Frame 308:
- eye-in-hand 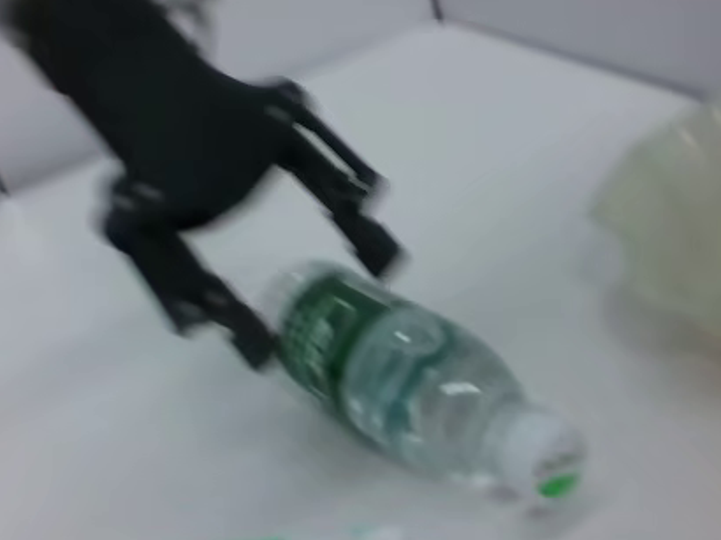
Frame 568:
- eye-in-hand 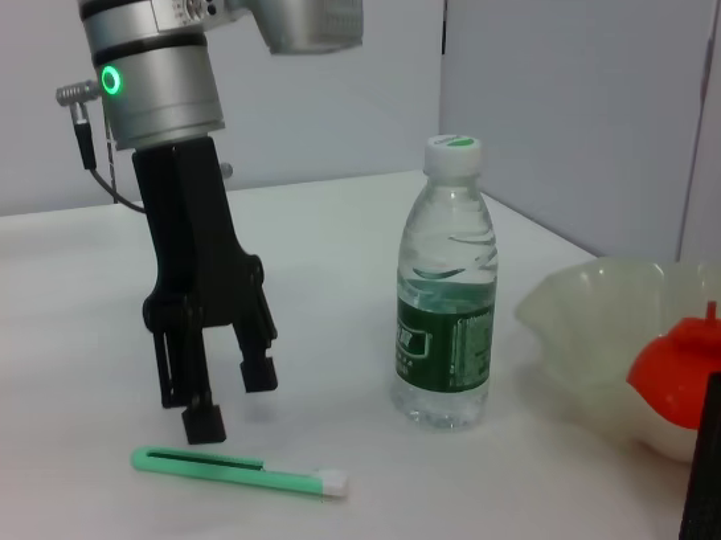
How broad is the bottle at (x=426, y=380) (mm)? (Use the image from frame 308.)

64

